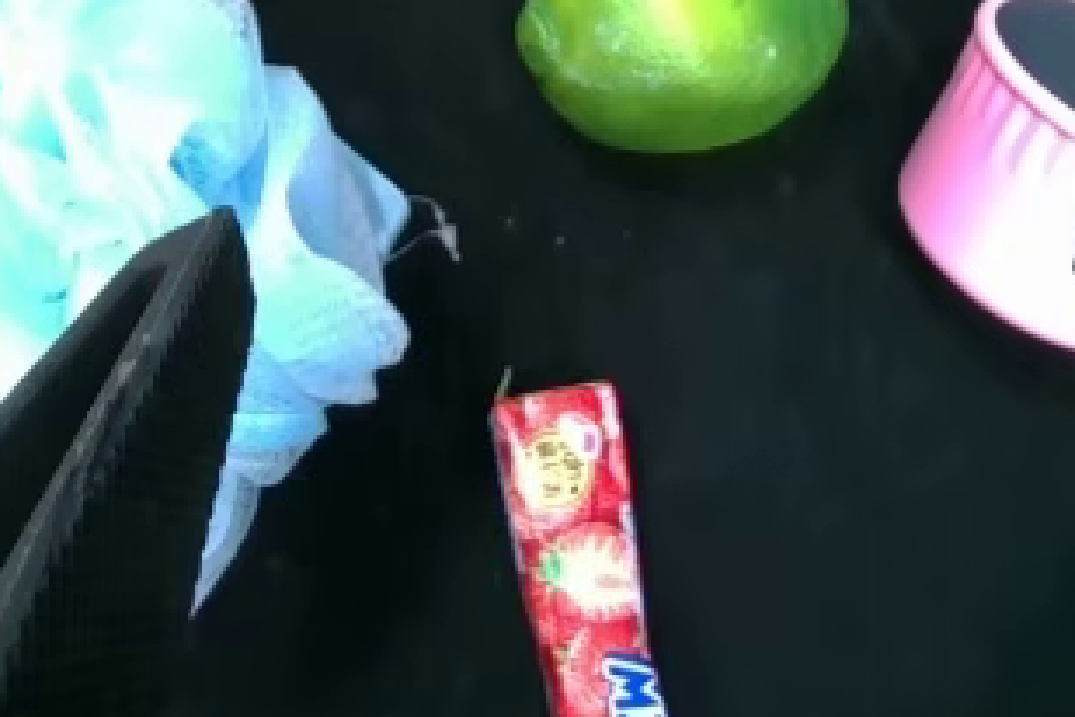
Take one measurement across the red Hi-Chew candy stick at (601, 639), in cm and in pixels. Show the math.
Physical size ≈ 2.3 cm
Endpoints: (542, 651), (644, 631)
Size in pixels = √((644 - 542)² + (651 - 631)²) = 104 px
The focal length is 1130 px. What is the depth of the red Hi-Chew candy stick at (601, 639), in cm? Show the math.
Depth = focal length · physical size / size in pixels = 1130 · 2.3 / 104 = 25.0 cm
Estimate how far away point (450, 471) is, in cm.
27.0
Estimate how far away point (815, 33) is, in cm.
26.8
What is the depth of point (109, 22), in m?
0.176
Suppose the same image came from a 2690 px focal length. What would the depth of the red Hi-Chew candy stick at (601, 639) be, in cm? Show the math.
Depth = focal length · physical size / size in pixels = 2690 · 2.3 / 104 = 59.5 cm
